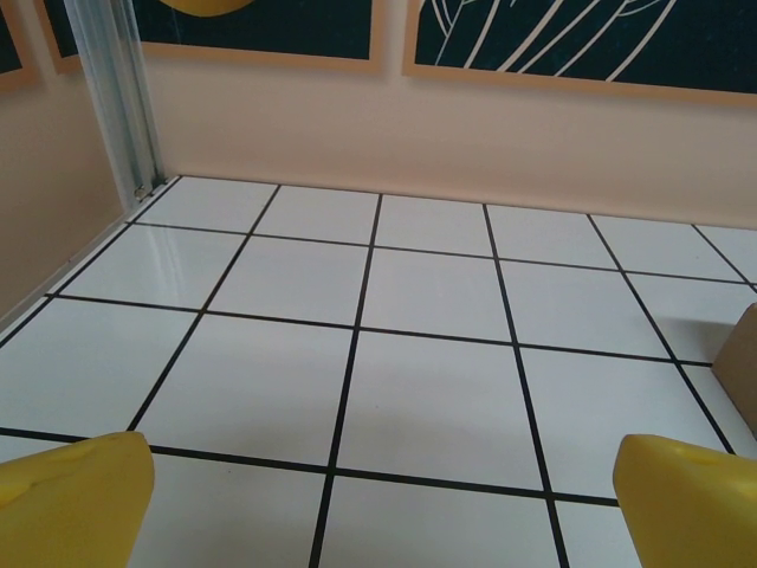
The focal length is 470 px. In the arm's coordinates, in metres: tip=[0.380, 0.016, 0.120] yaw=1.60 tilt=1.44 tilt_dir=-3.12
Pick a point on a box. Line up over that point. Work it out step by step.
Box: pixel (735, 367)
Spot straight below the gripper: below the image
Gap right in the image ≈ 0.211 m
Gap up in the image ≈ 0.139 m
Image right, in the arm's axes = (cos(yaw), sin(yaw)) = (cos(1.60), sin(1.60)) = (-0.029, 1.000)
Image up, in the arm's axes = (-sin(yaw), cos(yaw)) = (-1.000, -0.029)
Move = gap right × image right + gap up × image up = 0.211 × (-0.029, 1.000) + 0.139 × (-1.000, -0.029) = (-0.145, 0.207) m
Target = tip + move = (0.380, 0.016) + (-0.145, 0.207) = (0.235, 0.223) m
Distance to move = √((-0.145)² + 0.207²) = 0.253 m
Lined up before moving (within 0.02 m)? 0.253 ≥ 0.02, so no
